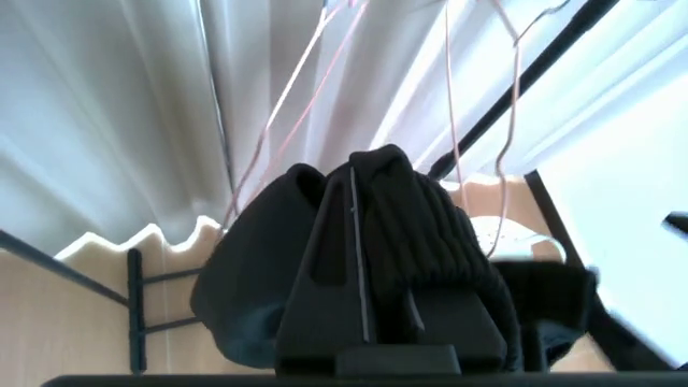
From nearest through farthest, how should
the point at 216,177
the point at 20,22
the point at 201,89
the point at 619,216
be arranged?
the point at 20,22 < the point at 201,89 < the point at 216,177 < the point at 619,216

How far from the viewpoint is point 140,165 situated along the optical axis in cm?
86.4

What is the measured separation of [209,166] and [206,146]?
3.91 inches

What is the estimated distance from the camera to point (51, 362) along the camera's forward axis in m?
1.030

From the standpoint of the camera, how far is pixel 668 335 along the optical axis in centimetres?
124.0

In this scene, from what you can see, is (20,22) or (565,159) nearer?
(20,22)

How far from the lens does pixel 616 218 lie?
134.6cm

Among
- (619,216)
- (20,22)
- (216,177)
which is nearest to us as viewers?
(20,22)

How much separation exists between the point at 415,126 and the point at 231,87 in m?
0.587

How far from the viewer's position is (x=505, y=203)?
1661 millimetres

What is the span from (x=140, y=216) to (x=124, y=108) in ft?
1.848

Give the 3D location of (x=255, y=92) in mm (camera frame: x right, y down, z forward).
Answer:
(-186, -218, 766)

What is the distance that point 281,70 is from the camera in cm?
74.5

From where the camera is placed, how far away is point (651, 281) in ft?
4.146

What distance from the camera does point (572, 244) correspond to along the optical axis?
1550mm

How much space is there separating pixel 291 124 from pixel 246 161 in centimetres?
17.2

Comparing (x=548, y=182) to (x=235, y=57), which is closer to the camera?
(x=235, y=57)

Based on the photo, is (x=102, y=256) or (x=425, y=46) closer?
(x=425, y=46)

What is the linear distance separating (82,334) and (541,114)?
1.614 m

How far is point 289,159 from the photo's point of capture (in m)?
1.059

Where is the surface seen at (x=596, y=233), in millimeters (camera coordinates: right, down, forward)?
(1051, 168, 1437)

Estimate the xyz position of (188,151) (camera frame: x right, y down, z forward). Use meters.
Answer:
(-0.393, -0.109, 0.909)

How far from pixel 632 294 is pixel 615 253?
0.159 meters
